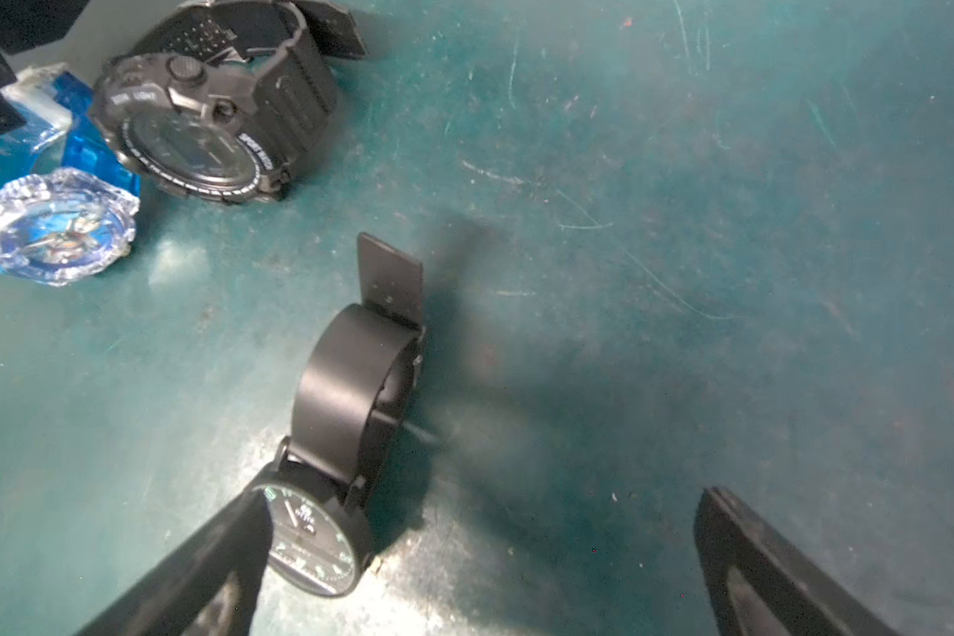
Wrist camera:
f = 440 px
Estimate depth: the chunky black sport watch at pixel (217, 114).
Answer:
12.5cm, roughly.
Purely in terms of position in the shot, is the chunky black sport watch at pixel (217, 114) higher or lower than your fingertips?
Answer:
The chunky black sport watch at pixel (217, 114) is higher in the shot.
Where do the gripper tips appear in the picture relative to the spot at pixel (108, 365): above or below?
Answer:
The gripper tips appear below the spot at pixel (108, 365) in the picture.
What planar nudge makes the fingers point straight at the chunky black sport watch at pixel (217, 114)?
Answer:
Needs 7.6cm left and 6.8cm up to point at the chunky black sport watch at pixel (217, 114).
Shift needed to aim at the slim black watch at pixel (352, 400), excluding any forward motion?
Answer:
The move is 3.3cm left and 0.9cm up.
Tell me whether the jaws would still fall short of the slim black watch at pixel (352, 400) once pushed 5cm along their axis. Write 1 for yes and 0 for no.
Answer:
0
